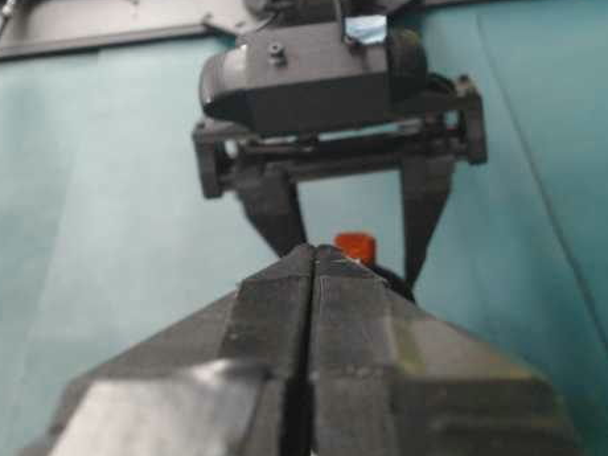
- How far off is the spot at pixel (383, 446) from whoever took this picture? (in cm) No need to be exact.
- 6 cm
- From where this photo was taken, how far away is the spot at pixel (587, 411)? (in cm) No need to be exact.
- 42 cm
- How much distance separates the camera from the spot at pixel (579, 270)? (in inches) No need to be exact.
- 20 in
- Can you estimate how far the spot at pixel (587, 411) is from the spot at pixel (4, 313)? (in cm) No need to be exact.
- 36 cm
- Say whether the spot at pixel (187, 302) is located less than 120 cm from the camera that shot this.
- yes
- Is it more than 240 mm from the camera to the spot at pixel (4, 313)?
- yes
